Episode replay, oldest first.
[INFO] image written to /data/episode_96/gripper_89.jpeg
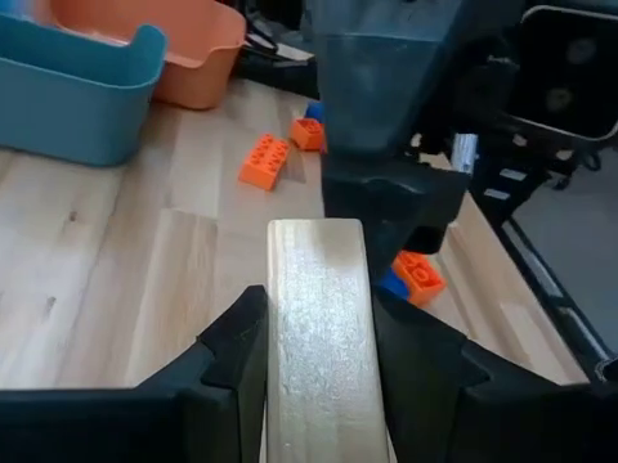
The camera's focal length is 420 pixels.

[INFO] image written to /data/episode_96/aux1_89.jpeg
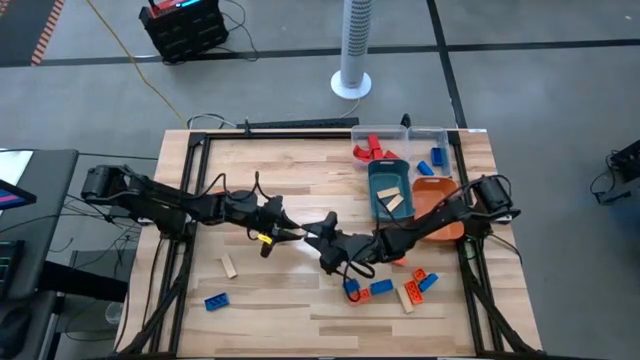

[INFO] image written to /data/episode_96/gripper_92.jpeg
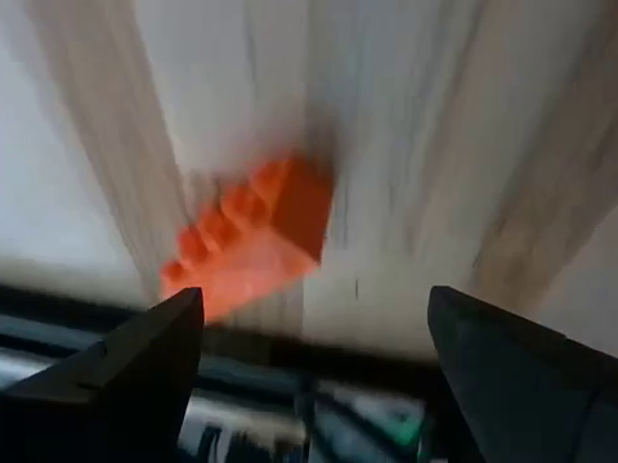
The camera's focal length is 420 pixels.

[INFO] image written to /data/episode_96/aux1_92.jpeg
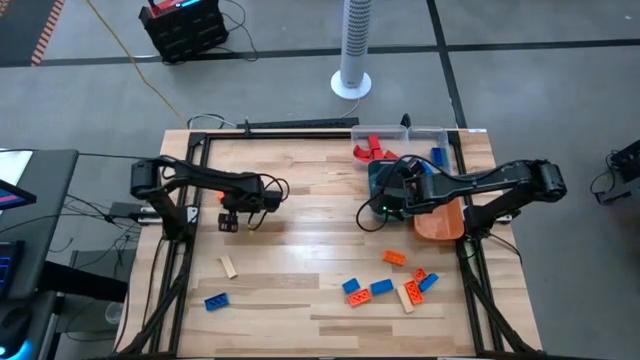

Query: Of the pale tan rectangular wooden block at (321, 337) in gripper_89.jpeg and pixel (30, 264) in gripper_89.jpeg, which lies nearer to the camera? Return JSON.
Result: {"answer": "pale tan rectangular wooden block at (321, 337) in gripper_89.jpeg"}
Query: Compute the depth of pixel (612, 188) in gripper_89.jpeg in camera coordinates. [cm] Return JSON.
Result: {"answer_cm": 386.0}
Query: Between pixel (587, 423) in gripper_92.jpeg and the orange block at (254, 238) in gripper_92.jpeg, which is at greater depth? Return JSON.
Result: {"answer": "orange block at (254, 238) in gripper_92.jpeg"}
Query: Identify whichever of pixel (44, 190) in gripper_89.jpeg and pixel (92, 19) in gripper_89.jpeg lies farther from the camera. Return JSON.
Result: {"answer": "pixel (92, 19) in gripper_89.jpeg"}
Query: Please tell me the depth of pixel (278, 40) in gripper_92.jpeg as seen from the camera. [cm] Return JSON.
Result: {"answer_cm": 10.8}
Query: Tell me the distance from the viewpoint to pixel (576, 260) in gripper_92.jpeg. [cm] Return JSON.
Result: {"answer_cm": 15.0}
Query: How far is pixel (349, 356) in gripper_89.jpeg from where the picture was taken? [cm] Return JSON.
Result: {"answer_cm": 9.0}
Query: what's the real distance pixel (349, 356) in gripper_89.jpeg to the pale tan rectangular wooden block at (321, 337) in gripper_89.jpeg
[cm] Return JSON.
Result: {"answer_cm": 0.7}
